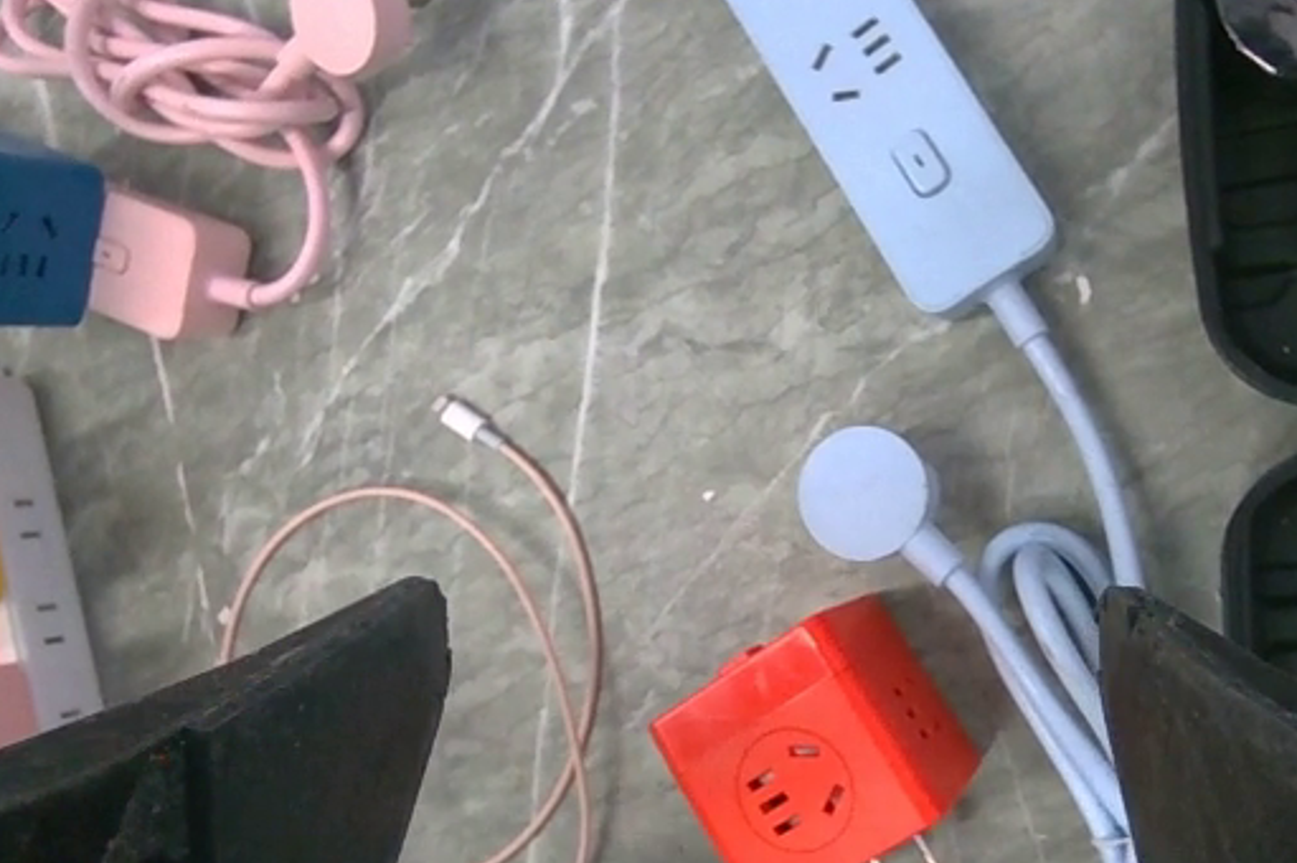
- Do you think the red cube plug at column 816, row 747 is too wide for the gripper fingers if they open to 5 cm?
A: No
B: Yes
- B
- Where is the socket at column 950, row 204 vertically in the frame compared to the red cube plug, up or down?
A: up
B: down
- A
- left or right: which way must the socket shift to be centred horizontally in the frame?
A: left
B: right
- A
